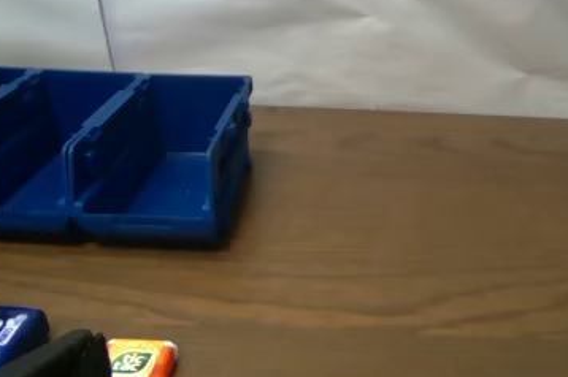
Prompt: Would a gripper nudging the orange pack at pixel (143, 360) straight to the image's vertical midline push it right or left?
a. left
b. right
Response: b

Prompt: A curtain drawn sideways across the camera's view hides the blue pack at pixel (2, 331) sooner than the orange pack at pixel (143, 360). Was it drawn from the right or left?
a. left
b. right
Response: a

